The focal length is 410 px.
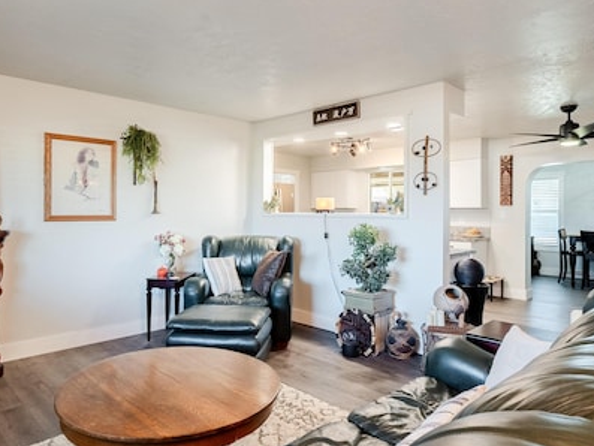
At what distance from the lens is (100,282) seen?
4.10m

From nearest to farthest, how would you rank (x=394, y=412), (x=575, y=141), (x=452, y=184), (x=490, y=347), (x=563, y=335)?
(x=563, y=335) < (x=394, y=412) < (x=490, y=347) < (x=575, y=141) < (x=452, y=184)

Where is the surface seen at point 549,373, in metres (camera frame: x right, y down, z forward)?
(0.42, 0.25, 0.72)

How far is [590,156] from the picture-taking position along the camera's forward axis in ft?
18.6

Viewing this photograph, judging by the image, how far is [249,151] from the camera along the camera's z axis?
5453 mm

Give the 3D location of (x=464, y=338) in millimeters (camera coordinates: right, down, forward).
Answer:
(875, 605, 2242)

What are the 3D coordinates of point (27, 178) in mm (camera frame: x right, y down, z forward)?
(-2442, -404, 3626)

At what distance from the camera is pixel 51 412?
266 cm

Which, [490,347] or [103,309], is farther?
[103,309]

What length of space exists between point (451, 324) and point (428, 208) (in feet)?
3.49

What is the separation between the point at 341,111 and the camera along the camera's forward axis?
4396mm

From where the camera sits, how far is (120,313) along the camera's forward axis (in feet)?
13.9

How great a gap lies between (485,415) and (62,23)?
9.72 ft

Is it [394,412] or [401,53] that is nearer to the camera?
[394,412]

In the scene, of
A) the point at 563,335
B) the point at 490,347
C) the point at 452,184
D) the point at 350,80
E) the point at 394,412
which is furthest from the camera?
the point at 452,184

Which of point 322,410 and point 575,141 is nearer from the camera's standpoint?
point 322,410

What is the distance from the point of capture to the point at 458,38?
2741 millimetres

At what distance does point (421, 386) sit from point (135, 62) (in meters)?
2.96

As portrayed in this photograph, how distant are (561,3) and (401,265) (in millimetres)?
2430

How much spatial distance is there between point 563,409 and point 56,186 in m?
4.20

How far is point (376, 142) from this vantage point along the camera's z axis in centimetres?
718

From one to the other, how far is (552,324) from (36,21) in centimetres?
591

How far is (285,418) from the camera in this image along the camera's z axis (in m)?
2.58
